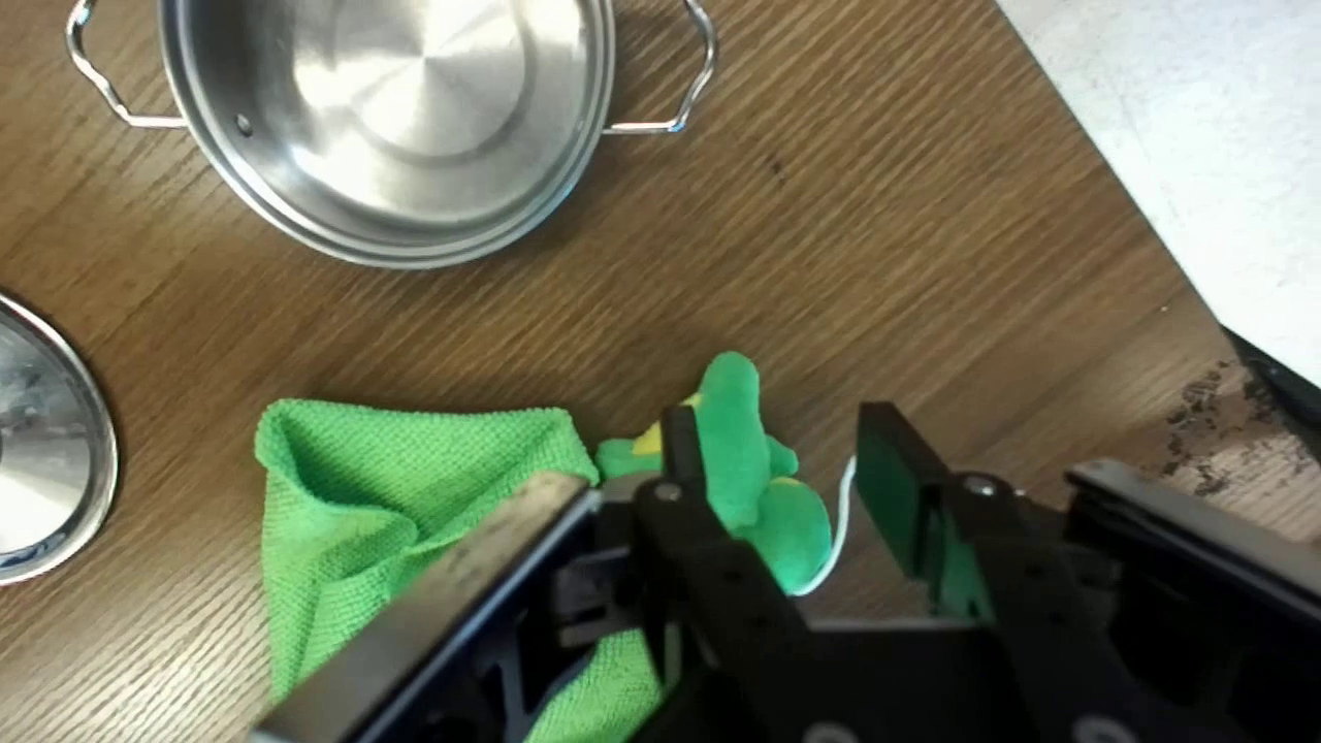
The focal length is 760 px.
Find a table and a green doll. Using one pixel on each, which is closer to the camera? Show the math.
Table: at (846, 259), depth ≈ 22.0 cm
Green doll: at (736, 459), depth ≈ 18.6 cm
Depths: 18.6 < 22.0
Closer: green doll
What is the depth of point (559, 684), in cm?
11.4
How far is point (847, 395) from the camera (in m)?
0.232
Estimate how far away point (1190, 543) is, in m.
0.111
